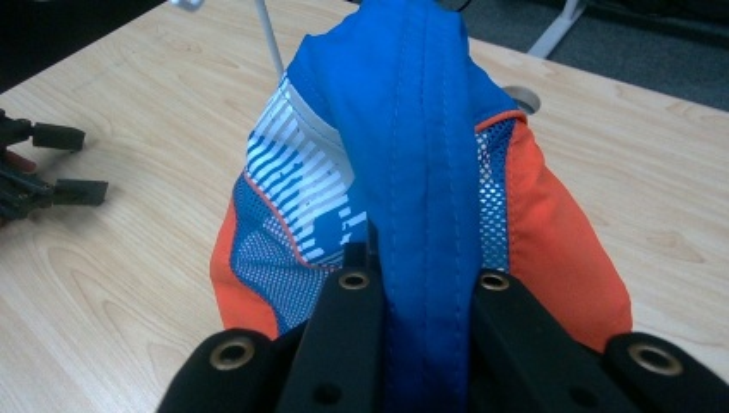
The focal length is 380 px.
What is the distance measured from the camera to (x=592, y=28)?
1452 mm

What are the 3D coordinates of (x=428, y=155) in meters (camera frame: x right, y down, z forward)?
(0.015, -0.011, 0.085)

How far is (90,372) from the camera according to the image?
26.9 centimetres

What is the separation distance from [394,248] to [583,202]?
0.997ft

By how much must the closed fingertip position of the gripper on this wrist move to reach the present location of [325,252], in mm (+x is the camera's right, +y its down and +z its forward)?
(-20, 7, 2)

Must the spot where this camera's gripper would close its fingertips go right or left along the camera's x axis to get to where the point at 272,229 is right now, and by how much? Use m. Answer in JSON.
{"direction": "left", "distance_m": 0.040}

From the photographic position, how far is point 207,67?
1.559 ft

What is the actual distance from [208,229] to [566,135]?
0.351 meters

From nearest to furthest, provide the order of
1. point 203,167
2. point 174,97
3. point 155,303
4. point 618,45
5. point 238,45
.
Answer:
point 155,303 → point 203,167 → point 174,97 → point 238,45 → point 618,45

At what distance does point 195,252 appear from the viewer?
322mm

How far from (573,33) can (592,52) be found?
129mm

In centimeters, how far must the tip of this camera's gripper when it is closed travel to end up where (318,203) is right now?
2.6

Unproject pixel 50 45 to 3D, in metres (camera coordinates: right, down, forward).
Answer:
(-0.955, -0.489, 1.132)

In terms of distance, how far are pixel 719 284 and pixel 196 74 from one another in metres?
0.557

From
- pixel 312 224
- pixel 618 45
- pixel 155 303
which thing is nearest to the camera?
pixel 312 224

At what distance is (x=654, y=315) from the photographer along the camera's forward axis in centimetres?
26.5

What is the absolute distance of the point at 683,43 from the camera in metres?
1.357

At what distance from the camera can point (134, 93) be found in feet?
1.498

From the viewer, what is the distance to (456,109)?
0.091 metres

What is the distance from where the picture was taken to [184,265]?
1.034 ft

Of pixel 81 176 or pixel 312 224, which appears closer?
pixel 312 224

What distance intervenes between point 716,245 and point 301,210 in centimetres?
34.0

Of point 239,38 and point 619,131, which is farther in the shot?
point 239,38

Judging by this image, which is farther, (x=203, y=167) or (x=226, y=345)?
(x=203, y=167)

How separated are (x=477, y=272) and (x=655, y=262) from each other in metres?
0.293

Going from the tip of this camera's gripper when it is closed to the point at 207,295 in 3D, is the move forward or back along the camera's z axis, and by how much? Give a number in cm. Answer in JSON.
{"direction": "forward", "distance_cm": 18.6}

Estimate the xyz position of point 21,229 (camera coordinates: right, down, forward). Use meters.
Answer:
(-0.319, 0.022, 0.346)
